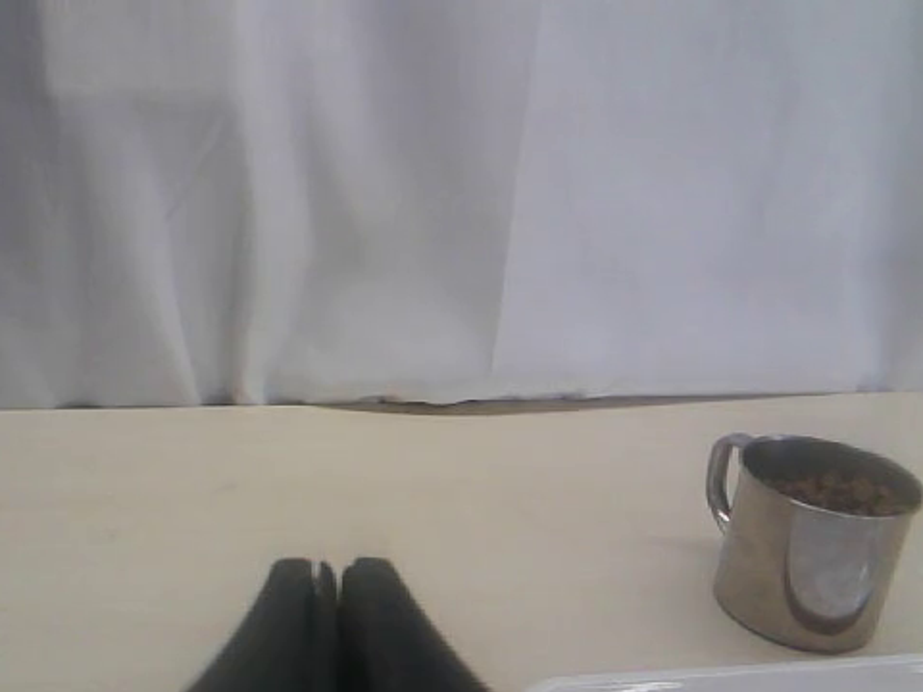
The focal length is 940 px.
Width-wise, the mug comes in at 0.096 m.
